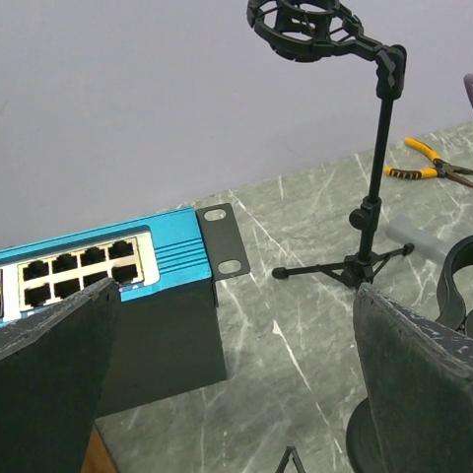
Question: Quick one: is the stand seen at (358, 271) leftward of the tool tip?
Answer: No

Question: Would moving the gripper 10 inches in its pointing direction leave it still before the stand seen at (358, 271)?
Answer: No

